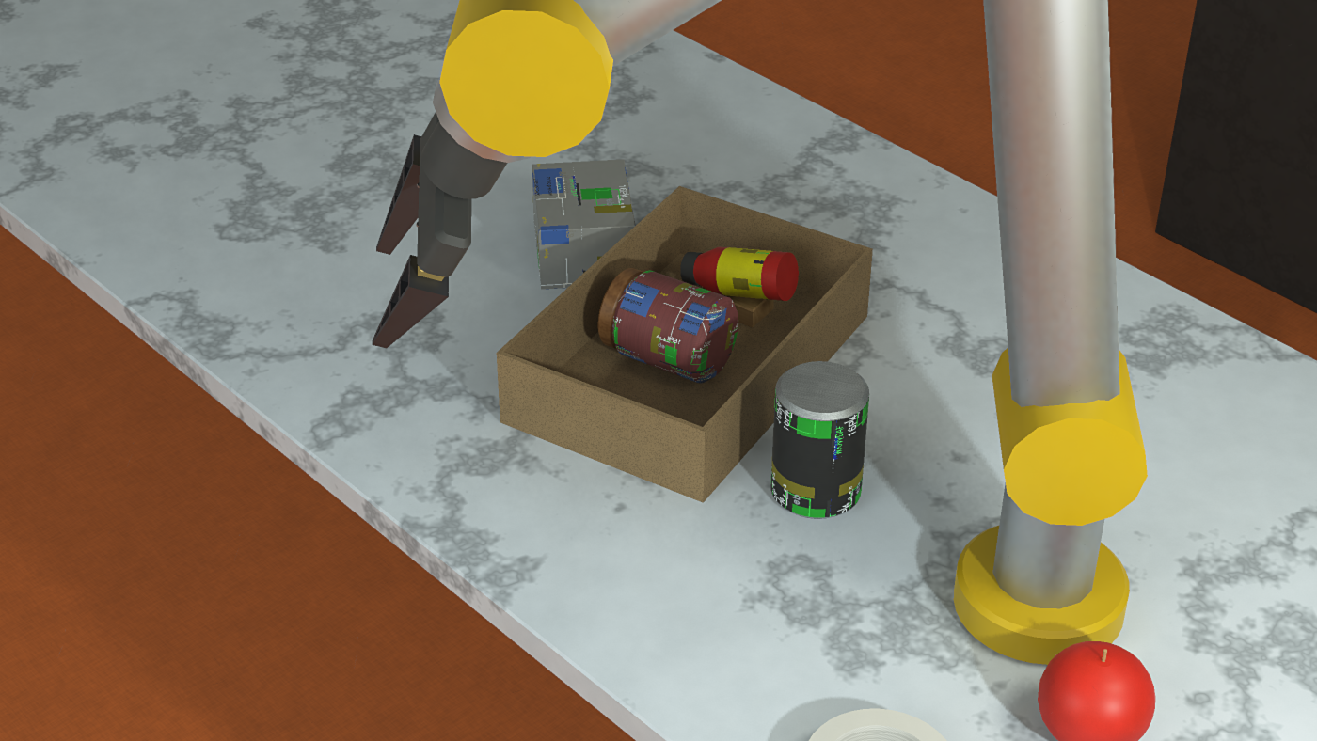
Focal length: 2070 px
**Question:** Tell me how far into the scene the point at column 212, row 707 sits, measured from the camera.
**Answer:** 2.47 m.

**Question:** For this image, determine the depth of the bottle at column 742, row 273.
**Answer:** 1.83 m.

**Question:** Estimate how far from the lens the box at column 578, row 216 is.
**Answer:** 1.90 m.

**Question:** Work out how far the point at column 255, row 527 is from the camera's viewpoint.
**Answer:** 2.72 m.

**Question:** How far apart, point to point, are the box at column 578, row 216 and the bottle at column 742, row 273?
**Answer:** 0.17 m.

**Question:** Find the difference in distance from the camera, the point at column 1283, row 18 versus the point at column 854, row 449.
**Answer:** 1.29 m.

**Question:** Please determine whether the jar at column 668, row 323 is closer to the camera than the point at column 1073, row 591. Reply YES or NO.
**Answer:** NO.

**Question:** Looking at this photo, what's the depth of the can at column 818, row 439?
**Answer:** 1.61 m.

